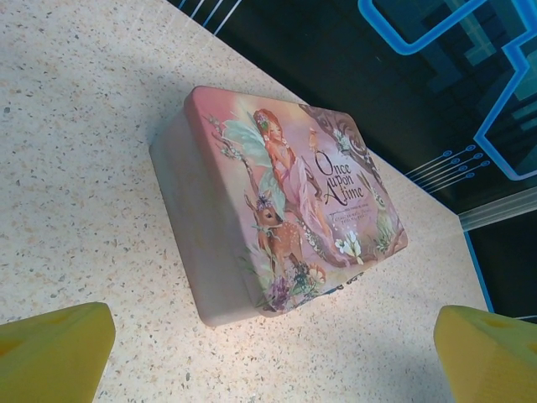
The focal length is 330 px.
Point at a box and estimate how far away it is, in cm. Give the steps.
Position in the image: (282, 213)
Endpoints: (246, 94), (310, 299)
Span in the image = √((310 − 246)² + (299 − 94)²) = 215 px
Actual span ≈ 17.6 cm
Distance from the camera = focal length × actual span / span in the image = 330 × 17.6 / 215 = 27.0 cm
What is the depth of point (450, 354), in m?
0.087
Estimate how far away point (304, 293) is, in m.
0.233
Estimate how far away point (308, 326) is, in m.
0.341
